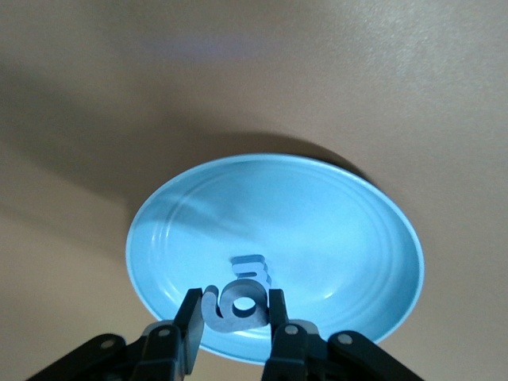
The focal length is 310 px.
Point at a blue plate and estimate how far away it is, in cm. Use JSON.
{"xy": [339, 246], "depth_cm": 20.9}
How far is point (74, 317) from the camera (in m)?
0.29
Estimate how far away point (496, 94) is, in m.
0.15
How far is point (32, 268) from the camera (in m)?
0.26
